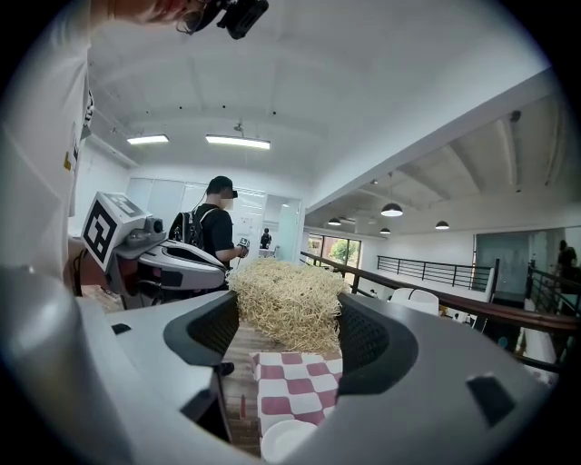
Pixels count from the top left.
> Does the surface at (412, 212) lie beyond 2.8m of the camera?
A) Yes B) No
A)
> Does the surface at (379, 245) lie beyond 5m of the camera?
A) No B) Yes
B)
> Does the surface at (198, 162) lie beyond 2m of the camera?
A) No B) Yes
B)
